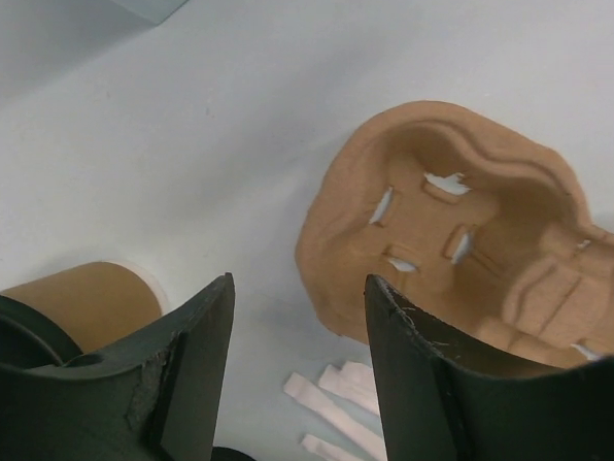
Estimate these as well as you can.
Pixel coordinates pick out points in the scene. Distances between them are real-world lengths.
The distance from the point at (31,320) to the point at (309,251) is 108 mm.
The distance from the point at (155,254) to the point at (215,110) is 88 mm.
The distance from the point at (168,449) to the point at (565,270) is 159 mm.
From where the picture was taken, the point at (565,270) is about 162 mm away.
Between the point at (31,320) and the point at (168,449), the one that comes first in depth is the point at (168,449).
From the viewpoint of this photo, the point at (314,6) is 188 mm away.
